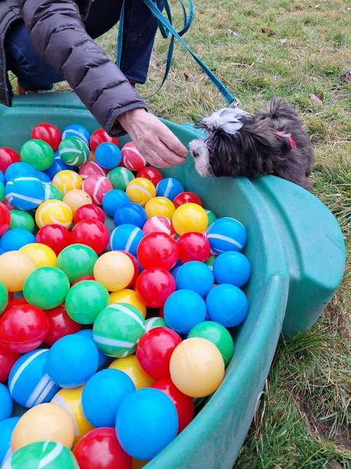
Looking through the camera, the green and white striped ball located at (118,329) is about 75 cm away.
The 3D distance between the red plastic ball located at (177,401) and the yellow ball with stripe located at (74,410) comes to 12 cm.
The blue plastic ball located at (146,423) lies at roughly 62 cm from the camera.
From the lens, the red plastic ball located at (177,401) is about 69 cm away.
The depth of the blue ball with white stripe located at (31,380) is 73 cm.
